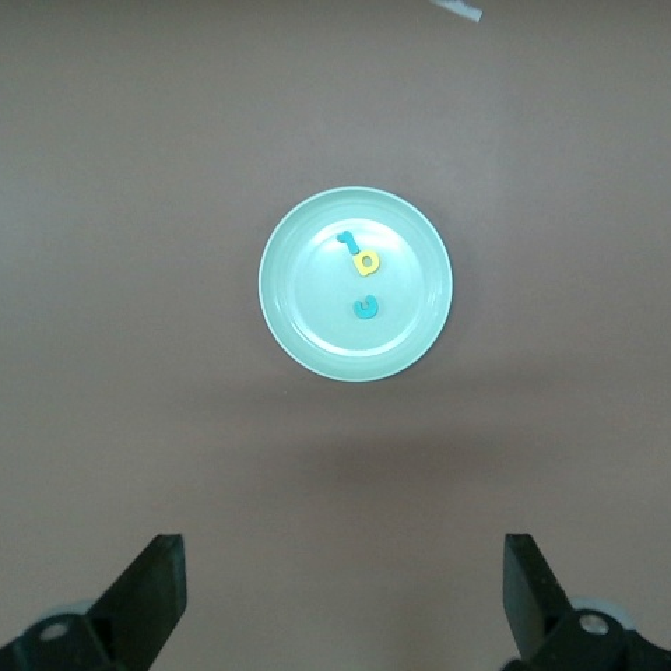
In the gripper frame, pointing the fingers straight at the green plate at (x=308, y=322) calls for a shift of 67 millimeters left and 46 millimeters up.
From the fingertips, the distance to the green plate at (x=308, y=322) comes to 424 millimeters.
